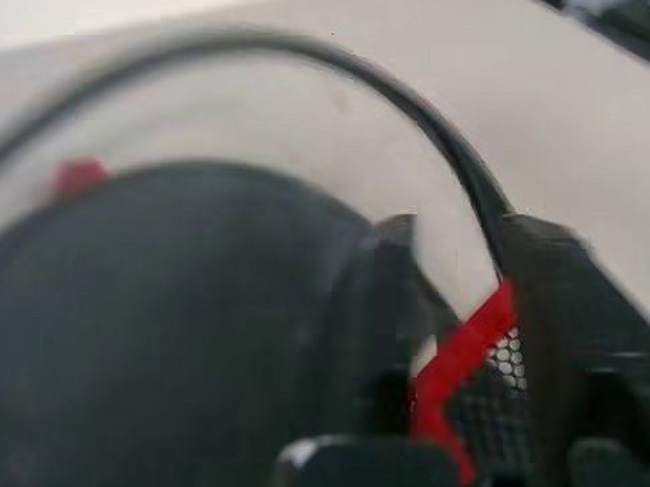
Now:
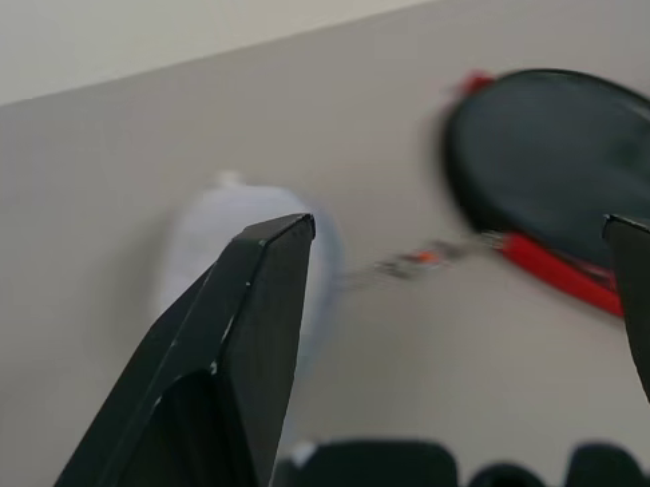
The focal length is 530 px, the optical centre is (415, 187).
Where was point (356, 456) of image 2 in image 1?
on the gripper
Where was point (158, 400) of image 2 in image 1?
on the gripper
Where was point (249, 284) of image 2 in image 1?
on the gripper
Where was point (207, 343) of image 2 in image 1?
on the gripper
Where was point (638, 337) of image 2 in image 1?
on the gripper
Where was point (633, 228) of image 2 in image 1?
on the gripper
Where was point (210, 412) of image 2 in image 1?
on the gripper
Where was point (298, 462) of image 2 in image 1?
on the gripper
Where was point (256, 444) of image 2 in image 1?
on the gripper
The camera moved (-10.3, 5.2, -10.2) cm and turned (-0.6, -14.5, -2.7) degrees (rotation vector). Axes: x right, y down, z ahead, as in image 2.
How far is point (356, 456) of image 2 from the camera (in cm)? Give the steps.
In image 1: it moves with the camera, so can't triangulate
Estimated depth ≈ 5.5 cm
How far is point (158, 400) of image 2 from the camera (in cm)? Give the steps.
In image 1: it moves with the camera, so can't triangulate
Estimated depth ≈ 5.7 cm
